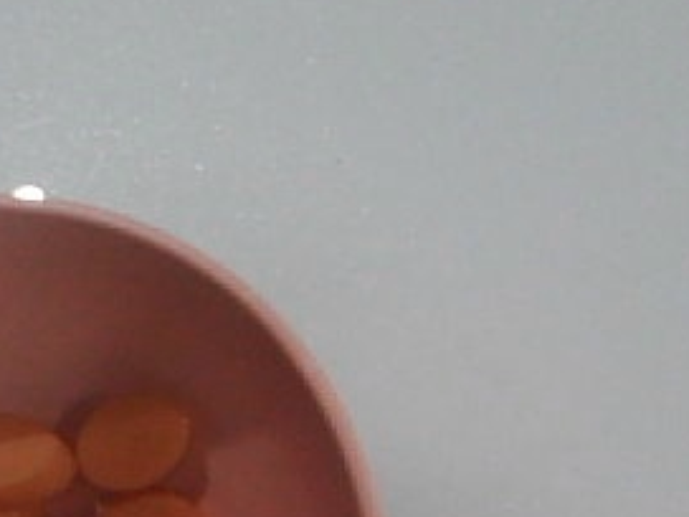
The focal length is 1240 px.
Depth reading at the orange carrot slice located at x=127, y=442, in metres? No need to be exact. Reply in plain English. The distance between the lens and the orange carrot slice located at x=127, y=442 is 0.24 m.
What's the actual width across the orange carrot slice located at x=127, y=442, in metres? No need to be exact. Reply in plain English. The physical width of the orange carrot slice located at x=127, y=442 comes out to 0.02 m.
